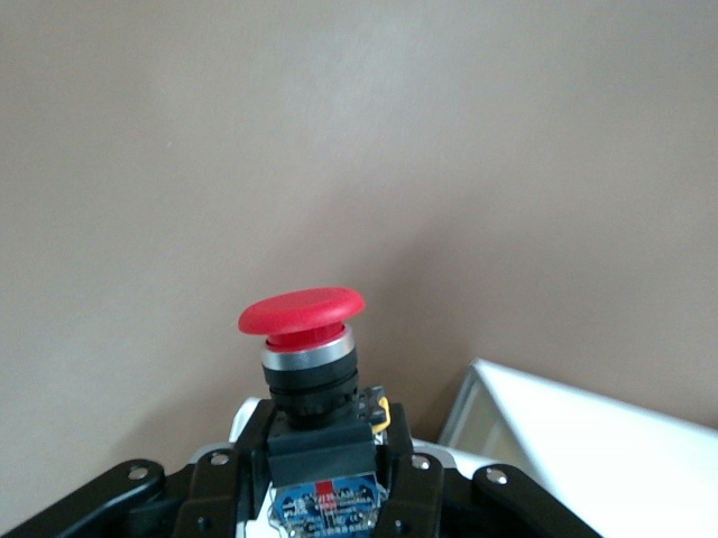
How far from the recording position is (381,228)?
382 millimetres

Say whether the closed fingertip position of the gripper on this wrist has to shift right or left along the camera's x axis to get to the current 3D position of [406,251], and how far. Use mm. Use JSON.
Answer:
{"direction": "right", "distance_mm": 51}

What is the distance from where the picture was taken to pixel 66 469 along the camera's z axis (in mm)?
438

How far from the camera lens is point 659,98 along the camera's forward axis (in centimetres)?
35.7

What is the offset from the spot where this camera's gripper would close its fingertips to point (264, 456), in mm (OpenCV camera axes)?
(-19, -3, -31)

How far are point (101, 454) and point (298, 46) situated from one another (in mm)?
432

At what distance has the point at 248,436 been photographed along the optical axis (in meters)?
0.13

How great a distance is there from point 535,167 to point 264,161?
231mm

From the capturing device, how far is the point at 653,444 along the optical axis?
37.2 cm

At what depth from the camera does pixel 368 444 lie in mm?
125

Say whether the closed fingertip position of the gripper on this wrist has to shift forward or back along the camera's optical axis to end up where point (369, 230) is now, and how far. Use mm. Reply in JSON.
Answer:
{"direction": "forward", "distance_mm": 218}

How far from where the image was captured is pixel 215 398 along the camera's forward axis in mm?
420

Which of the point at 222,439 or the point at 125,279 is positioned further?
the point at 222,439

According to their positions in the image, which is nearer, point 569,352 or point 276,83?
point 276,83

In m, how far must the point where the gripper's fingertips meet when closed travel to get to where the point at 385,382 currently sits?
0.26

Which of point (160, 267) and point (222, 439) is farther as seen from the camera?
point (222, 439)

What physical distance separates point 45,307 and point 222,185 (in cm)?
20.4

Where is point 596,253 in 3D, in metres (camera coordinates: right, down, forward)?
(0.211, -0.015, 0.389)

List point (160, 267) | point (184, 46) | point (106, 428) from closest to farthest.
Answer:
point (184, 46) < point (160, 267) < point (106, 428)

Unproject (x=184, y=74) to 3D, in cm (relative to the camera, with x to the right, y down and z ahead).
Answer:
(-14.4, -15.9, 34.9)

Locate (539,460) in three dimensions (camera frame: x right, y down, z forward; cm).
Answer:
(12.2, 13.0, 29.6)

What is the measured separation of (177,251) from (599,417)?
406 mm

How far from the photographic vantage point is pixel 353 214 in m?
0.38

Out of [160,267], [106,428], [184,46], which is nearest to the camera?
[184,46]

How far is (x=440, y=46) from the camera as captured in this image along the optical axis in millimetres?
346

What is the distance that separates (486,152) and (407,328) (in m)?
0.17

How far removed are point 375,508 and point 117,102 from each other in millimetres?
369
